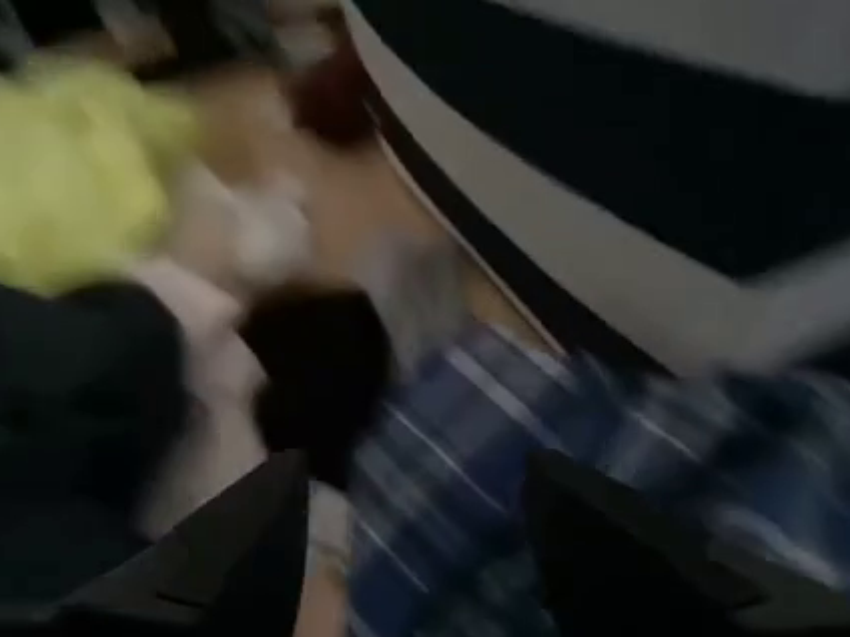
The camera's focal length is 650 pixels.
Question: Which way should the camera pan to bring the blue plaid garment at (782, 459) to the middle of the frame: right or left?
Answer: right

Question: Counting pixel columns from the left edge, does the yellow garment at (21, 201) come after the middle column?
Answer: no

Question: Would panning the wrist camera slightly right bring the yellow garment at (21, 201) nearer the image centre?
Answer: no

